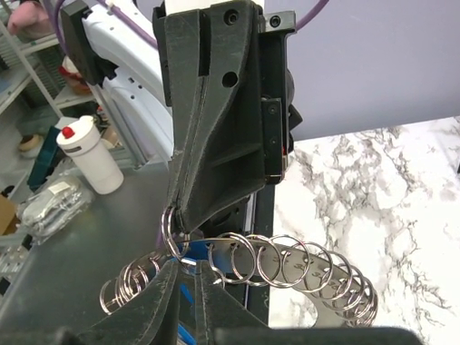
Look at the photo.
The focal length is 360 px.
the white bottle maximum length - 0.176 meters.
the white bottle width estimate - 0.075 meters.
